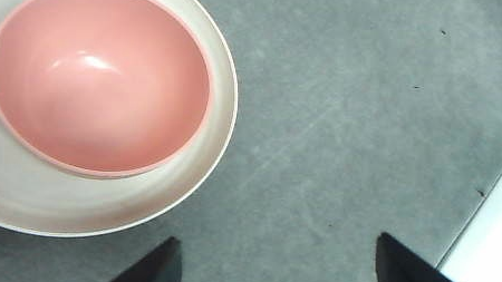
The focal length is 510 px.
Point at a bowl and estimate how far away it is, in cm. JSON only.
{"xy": [97, 73], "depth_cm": 33.5}
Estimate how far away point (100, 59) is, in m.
0.34
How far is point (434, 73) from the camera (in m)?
0.47
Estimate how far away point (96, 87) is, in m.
0.33
